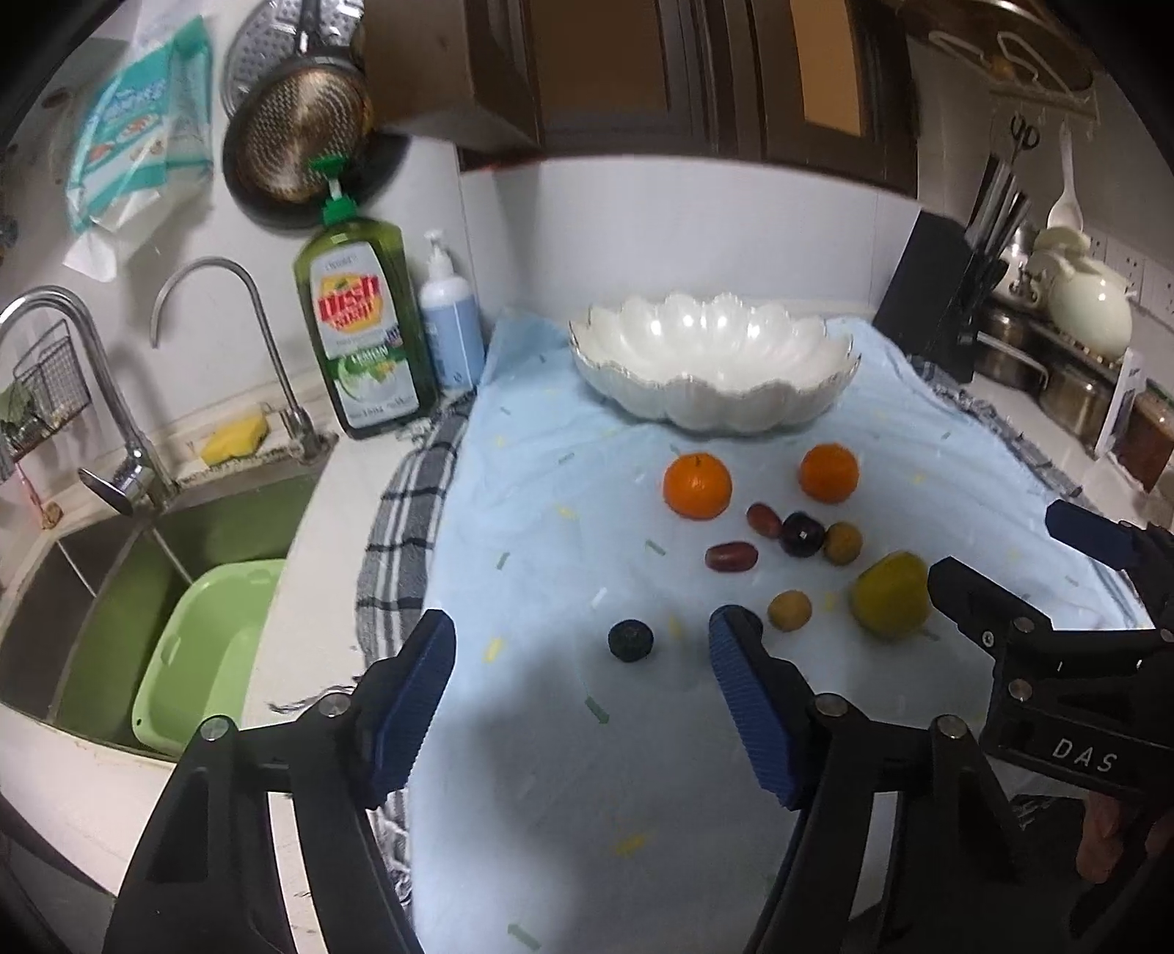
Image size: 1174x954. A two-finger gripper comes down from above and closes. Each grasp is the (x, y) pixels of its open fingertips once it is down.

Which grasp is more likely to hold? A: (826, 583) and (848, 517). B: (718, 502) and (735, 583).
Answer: A

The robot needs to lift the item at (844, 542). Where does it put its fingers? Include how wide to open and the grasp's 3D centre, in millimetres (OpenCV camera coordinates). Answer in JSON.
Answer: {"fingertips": [[787, 500], [817, 579]], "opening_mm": 72, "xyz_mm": [138, 24, 261]}

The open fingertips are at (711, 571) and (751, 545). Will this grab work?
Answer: No

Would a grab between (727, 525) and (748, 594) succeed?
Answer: Yes

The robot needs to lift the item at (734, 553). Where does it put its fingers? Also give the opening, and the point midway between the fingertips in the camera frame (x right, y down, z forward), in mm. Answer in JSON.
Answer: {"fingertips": [[725, 538], [739, 579]], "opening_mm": 35, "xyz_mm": [89, 35, 256]}

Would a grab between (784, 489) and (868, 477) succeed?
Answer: Yes

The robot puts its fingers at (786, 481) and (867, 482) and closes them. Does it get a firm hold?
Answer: Yes

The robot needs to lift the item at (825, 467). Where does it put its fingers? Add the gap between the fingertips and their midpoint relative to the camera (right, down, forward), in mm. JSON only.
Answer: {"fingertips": [[787, 489], [862, 473]], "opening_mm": 75, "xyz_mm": [180, -13, 296]}

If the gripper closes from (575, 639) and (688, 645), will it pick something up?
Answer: Yes

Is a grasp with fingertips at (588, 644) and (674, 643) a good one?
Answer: Yes

